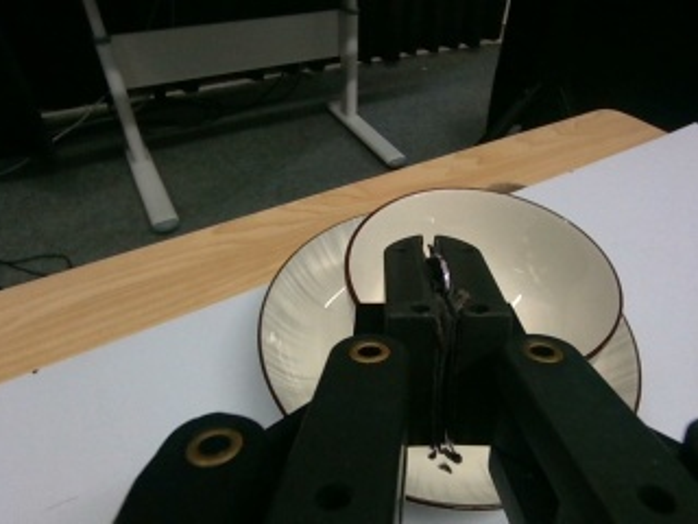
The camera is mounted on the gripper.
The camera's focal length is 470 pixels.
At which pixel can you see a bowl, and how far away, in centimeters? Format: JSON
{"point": [544, 263], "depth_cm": 21.9}
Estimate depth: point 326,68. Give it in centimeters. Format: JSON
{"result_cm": 221.8}
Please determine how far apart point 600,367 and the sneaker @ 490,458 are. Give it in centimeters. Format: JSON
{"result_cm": null}
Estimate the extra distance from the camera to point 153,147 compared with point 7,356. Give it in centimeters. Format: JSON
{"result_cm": 140.8}
